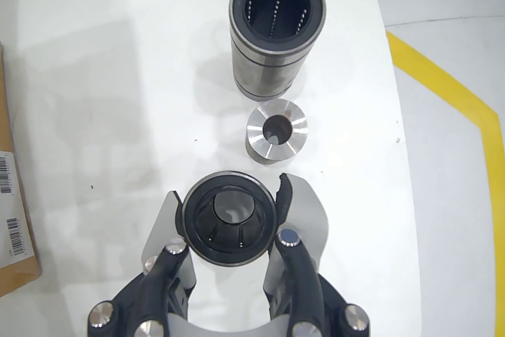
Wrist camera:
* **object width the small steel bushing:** 4 centimetres.
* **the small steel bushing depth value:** 13 centimetres.
